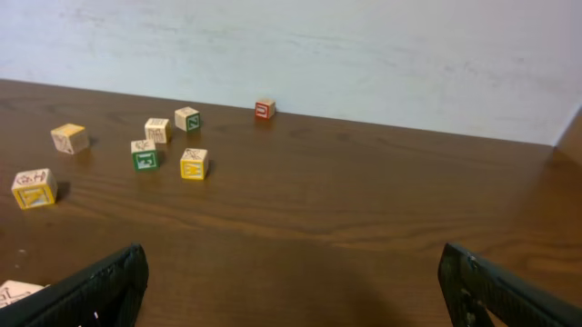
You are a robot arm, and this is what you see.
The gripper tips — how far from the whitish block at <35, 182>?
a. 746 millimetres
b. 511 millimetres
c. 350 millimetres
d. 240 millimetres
c

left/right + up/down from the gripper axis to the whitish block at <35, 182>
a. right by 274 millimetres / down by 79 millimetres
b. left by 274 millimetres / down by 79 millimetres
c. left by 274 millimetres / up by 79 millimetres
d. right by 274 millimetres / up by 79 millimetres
b

